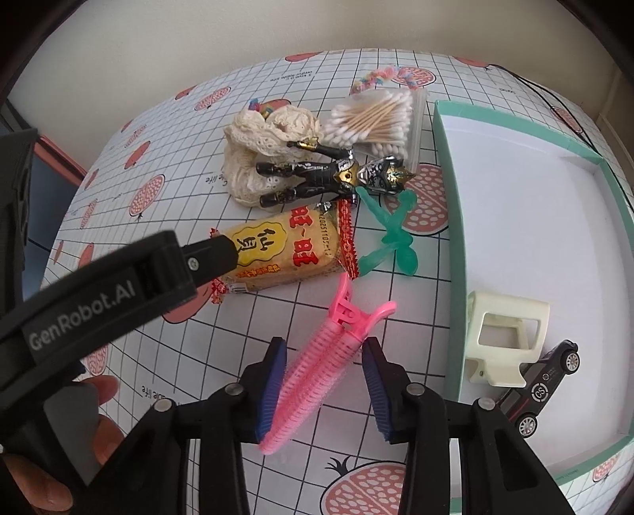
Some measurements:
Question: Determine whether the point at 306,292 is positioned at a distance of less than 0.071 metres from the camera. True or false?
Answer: False

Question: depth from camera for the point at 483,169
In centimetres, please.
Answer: 17.4 centimetres

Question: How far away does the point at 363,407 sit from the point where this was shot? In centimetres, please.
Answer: 13.6 centimetres

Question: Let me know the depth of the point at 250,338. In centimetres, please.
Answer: 16.7 centimetres

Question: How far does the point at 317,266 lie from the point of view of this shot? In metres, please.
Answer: 0.152 metres

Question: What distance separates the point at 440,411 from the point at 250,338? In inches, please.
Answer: 5.3 inches

